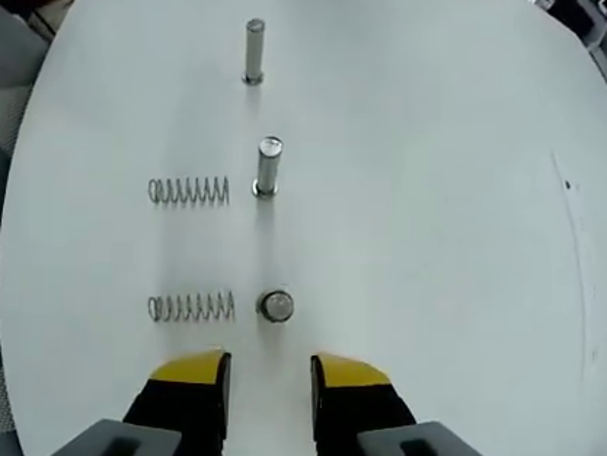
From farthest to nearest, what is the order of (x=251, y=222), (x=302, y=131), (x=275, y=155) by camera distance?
(x=302, y=131)
(x=251, y=222)
(x=275, y=155)

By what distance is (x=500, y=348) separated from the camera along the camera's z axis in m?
0.207

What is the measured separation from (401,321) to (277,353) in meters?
0.085

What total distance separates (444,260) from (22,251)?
0.317 meters

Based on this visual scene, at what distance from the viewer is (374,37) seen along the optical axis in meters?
0.264

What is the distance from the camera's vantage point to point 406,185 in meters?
0.223

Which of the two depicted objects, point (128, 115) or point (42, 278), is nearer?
point (42, 278)

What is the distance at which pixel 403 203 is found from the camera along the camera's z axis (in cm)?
21.9

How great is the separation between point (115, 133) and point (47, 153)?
6.6 centimetres

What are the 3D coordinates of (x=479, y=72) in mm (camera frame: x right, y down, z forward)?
(214, -178, 287)

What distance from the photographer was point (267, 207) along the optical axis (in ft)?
0.653

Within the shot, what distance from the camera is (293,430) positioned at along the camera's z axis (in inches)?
6.56

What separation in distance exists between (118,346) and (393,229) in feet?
0.658

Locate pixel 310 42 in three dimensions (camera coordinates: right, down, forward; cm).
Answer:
(1.1, -16.8, 24.5)

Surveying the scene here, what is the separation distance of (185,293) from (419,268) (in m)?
0.159

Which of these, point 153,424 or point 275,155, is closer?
point 153,424

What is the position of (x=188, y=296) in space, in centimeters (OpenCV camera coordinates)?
(-6.9, 4.2, 17.6)

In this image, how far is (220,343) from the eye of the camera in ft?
0.567

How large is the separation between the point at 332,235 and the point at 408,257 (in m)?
0.058

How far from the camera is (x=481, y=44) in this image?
0.308m

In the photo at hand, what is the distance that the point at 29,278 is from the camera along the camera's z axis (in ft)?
0.505

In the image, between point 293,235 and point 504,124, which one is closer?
point 293,235

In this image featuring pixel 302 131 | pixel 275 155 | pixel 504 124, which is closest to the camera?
pixel 275 155
